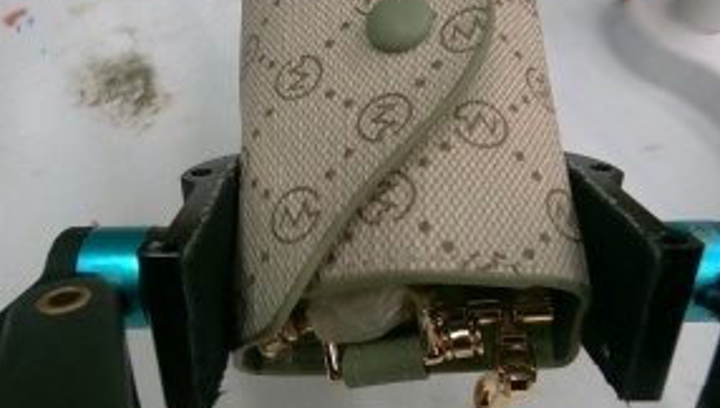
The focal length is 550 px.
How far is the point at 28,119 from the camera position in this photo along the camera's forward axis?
0.169 meters

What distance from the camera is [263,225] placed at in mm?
88

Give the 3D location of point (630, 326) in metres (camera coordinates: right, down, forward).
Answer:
(0.040, 0.018, 0.080)

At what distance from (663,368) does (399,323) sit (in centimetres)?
4.0

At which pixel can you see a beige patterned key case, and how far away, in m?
[404, 149], 0.084 m

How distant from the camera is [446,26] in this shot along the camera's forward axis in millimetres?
91

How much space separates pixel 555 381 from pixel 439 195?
8.2 cm

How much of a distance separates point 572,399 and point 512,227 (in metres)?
0.077

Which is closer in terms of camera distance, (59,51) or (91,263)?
(91,263)

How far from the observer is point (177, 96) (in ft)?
0.585

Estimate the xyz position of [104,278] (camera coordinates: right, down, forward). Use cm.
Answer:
(-3.7, 1.1, 7.9)

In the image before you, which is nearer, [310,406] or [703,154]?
[310,406]

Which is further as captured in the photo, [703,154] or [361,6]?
[703,154]

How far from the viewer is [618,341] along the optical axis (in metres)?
0.083

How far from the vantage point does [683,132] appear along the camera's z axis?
186mm

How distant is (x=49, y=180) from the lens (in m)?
0.158

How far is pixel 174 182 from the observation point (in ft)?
0.529

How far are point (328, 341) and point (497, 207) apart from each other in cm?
3.4
